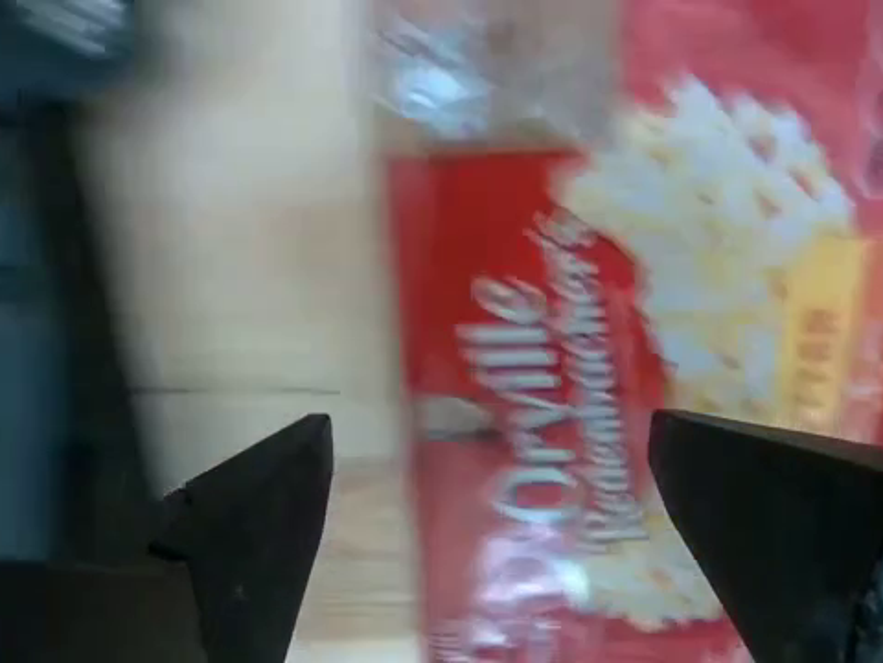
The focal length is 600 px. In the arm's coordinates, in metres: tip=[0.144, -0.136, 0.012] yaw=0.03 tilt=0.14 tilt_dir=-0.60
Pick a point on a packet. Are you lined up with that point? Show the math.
Packet: at (663, 260)
Spot straight below the gripper: (480, 417)
Error right in the image ≈ 0.031 m
Error up in the image ≈ 0.032 m
Image right, in the arm's axes = (cos(yaw), sin(yaw)) = (cos(0.03), sin(0.03)) = (1.000, 0.030)
Image up, in the arm's axes = (-sin(yaw), cos(yaw)) = (-0.030, 1.000)
Move = error right × image right + error up × image up = 0.031 × (1.000, 0.030) + 0.032 × (-0.030, 1.000) = (0.030, 0.033) m
Goal = tip + move = (0.144, -0.136) + (0.030, 0.033) = (0.174, -0.103) m
Distance to move = √(0.030² + 0.033²) = 0.045 m
Lined up (within 0.02 m)? 0.045 ≥ 0.02, so no
